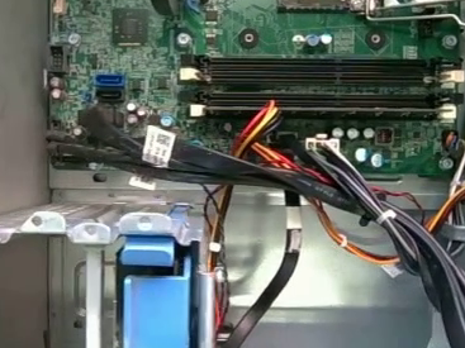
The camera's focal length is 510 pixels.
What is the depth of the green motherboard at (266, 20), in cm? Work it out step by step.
Real span ~ 24.2 cm
Edges: (50, 16), (456, 25)
Apparent span = sqrt((456 - 50)**2 + (25 - 16)**2) = 406 px
Distance from the camera = focal length * real span / apparent span = 510 * 24.2 / 406 = 30.4 cm
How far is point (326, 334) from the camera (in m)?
0.323
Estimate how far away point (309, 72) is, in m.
0.291
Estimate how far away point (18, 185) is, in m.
0.262
